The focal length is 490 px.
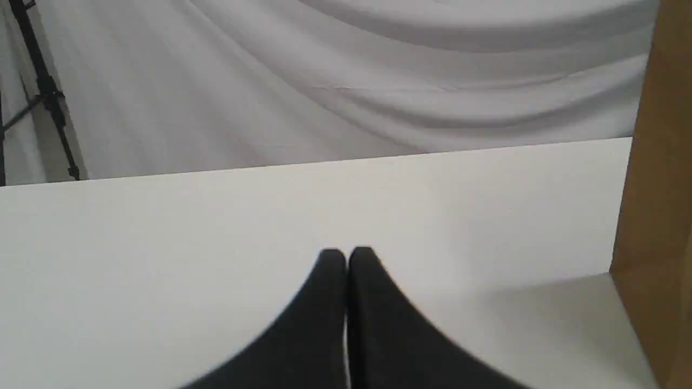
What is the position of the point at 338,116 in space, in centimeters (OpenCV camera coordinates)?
(-0.5, -13.6, 133.7)

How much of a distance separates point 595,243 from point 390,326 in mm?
458

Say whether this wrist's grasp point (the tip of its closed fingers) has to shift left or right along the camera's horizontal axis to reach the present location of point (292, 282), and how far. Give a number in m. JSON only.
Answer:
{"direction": "left", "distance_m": 0.047}

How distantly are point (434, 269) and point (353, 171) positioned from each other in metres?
0.239

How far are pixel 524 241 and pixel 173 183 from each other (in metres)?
0.468

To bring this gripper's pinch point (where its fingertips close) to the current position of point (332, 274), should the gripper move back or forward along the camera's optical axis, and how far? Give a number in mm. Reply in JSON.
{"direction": "back", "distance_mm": 21}

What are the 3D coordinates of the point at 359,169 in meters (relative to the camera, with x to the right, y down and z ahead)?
(0.026, 0.005, 0.671)

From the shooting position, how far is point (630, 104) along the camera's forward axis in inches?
53.21

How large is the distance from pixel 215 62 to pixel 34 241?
78.5 centimetres

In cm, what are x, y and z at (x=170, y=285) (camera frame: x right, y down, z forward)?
(-16.4, 11.5, 47.3)

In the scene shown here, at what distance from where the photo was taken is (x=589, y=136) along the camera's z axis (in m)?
1.414

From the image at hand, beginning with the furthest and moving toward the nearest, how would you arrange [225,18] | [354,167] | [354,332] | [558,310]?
[225,18] > [354,167] > [558,310] > [354,332]

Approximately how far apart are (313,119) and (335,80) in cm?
12.5

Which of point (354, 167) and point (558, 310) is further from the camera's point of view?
point (354, 167)

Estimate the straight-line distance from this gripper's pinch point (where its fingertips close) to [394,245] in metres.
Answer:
0.384

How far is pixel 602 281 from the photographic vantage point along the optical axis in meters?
0.421

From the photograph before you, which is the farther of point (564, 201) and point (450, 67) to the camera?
point (450, 67)

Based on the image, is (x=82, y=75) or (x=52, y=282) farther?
(x=82, y=75)

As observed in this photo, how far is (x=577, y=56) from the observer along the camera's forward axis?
4.094ft

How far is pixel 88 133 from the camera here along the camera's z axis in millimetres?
1375

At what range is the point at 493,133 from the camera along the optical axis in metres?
1.366

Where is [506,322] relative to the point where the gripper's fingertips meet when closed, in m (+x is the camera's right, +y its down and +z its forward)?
(0.130, 0.095, 0.267)

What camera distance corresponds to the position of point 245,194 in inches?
25.05

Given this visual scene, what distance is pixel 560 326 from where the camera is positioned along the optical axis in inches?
14.95

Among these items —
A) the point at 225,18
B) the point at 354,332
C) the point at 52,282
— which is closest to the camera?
the point at 354,332

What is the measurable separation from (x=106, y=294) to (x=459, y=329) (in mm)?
329

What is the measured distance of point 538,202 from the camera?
0.546 meters
